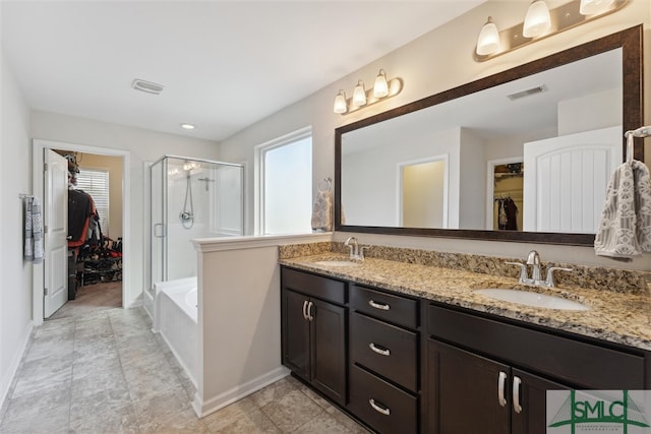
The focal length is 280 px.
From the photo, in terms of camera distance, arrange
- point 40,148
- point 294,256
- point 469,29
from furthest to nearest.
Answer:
1. point 40,148
2. point 294,256
3. point 469,29

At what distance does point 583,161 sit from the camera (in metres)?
1.26

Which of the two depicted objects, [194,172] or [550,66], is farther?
[194,172]

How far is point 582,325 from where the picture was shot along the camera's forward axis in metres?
0.83

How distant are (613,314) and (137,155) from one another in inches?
177

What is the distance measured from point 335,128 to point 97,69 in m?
1.93

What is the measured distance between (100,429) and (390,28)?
290cm

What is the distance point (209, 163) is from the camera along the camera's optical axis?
357 centimetres

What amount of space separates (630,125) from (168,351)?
333cm

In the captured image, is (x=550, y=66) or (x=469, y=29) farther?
(x=469, y=29)

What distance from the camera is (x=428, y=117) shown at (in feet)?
5.94

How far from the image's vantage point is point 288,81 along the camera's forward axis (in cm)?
240

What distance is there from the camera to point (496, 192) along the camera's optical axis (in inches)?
59.4

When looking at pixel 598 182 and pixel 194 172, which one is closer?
pixel 598 182

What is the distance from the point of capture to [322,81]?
7.89ft

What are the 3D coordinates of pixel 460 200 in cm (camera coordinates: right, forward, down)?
(82, 168, -10)

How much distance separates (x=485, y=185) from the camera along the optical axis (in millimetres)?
1550

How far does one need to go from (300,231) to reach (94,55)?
225cm

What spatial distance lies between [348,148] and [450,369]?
1.71 m

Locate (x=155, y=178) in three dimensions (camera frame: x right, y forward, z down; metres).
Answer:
(-2.22, 3.60, -0.50)

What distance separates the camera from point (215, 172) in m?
3.66

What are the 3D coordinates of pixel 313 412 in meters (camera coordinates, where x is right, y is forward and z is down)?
(-0.07, 1.69, 1.19)

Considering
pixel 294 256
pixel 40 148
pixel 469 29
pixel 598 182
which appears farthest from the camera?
pixel 40 148
